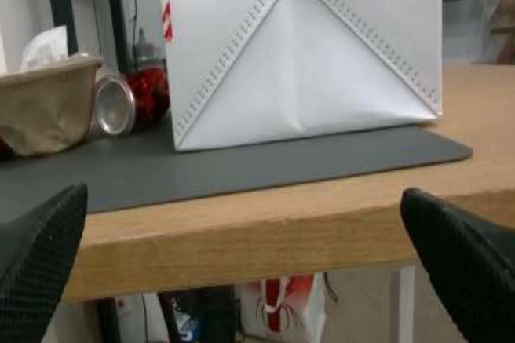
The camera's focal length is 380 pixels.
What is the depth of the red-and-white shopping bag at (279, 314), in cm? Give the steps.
Physical size ≈ 30.1 cm
Endpoints: (242, 318), (324, 310)
Apparent size = √((324 - 242)² + (318 - 310)²) = 82 px
Distance from the camera = focal length × physical size / apparent size = 380 × 30.1 / 82 = 139.5 cm
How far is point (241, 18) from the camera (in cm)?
28.1
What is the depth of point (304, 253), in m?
0.163
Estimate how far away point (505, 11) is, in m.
1.431
